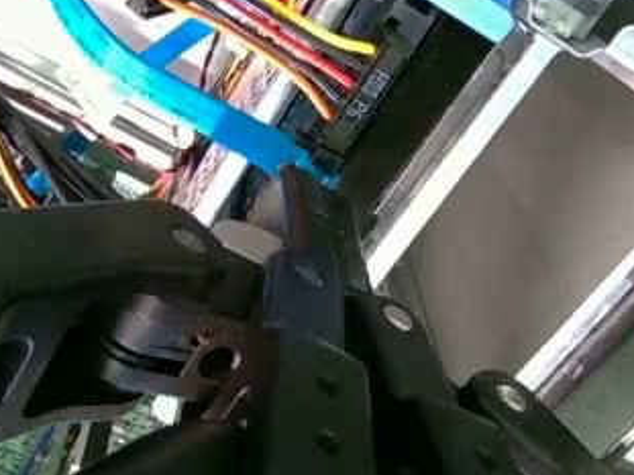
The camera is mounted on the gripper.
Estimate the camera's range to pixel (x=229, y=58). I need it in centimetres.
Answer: Maybe 25.1 centimetres.
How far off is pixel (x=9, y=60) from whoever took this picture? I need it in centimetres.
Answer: Somewhere near 30.5 centimetres.
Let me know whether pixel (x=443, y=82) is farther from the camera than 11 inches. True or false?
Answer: false
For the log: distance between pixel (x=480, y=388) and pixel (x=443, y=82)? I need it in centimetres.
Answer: About 6.8 centimetres, straight-line.
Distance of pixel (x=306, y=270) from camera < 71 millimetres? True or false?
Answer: false
